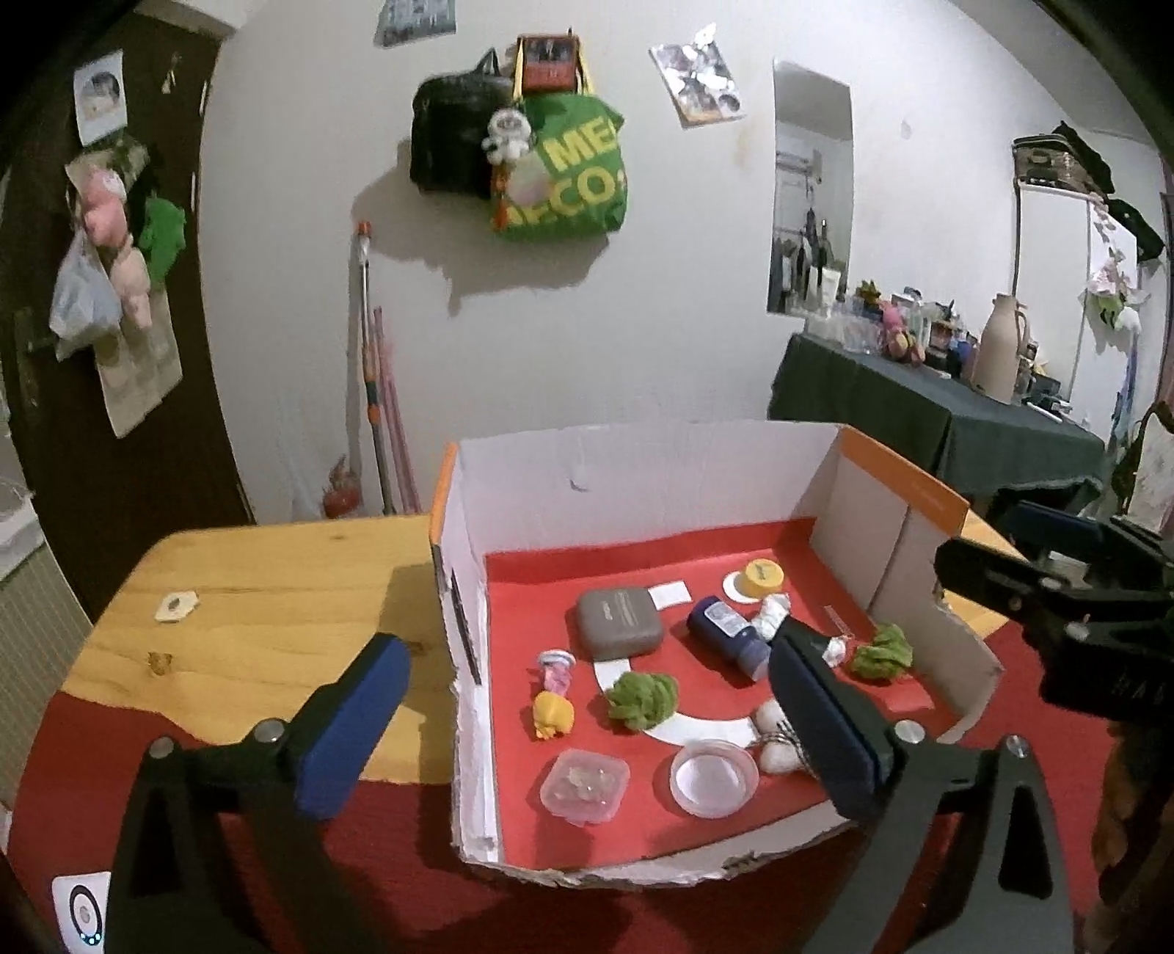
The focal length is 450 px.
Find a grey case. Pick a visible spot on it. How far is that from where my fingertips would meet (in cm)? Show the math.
Where the fingertips would meet: pixel (586, 624), depth ≈ 13.1 cm
Grey case: pixel (618, 622), depth ≈ 25.1 cm
Forward = object depth − fingertip depth = 25.1 − 13.1 = 12.0 cm
Right of the fingertips ≈ 1.8 cm
Down from the fingertips ≈ 3.1 cm
Distance = √(forward² + right² + down²) = √(12.0² + 1.8² + 3.1²) = 12.5 cm
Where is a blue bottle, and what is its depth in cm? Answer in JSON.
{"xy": [727, 633], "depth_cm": 23.6}
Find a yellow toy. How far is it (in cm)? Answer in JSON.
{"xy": [552, 714], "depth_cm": 19.8}
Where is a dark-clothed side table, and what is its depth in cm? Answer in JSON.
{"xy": [940, 426], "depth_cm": 65.6}
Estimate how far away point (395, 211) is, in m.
0.908
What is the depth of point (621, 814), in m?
0.163
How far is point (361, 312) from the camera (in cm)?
99.6
